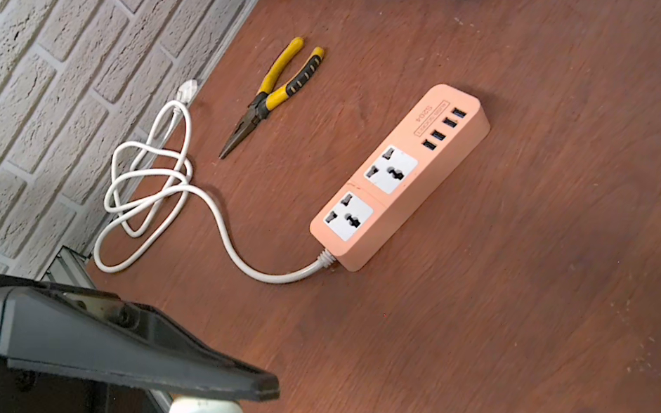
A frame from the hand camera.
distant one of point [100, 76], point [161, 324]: Point [100, 76]
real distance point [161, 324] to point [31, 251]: 62 centimetres
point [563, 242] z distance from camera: 37 centimetres
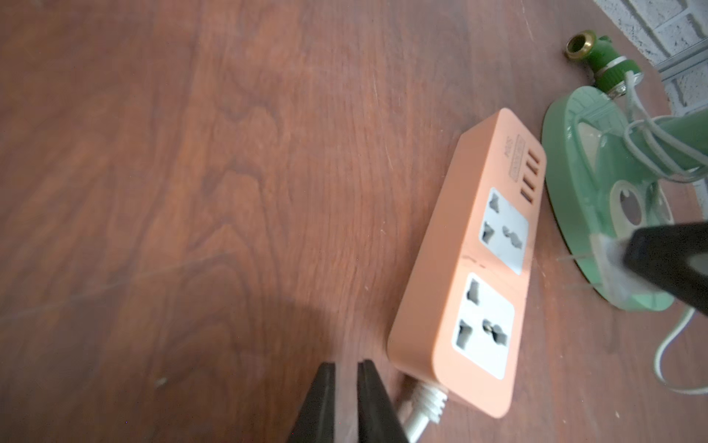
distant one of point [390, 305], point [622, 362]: Point [622, 362]
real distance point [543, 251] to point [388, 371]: 16 centimetres
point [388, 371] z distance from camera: 12 centimetres
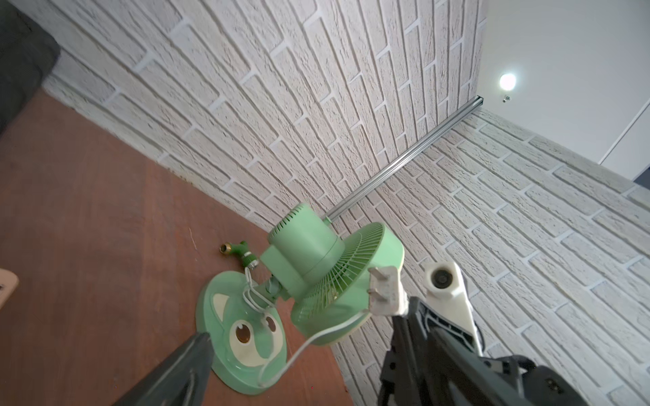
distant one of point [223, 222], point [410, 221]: Point [410, 221]
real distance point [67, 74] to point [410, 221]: 90 centimetres
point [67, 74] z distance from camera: 38 centimetres
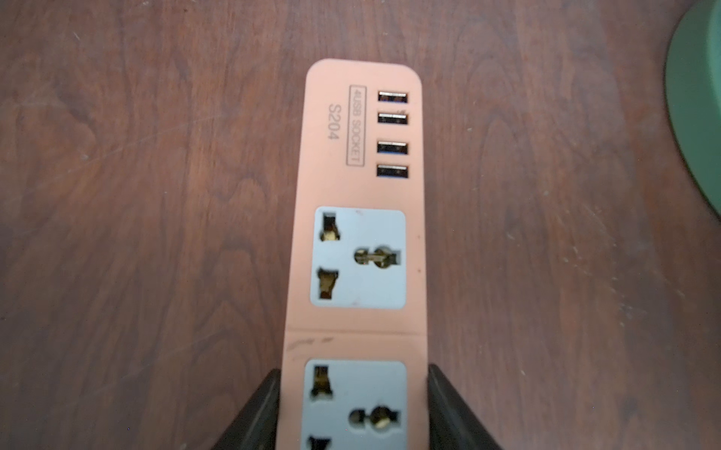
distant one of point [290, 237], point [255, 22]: Point [255, 22]
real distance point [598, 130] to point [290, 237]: 18 centimetres
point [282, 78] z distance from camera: 14 centimetres
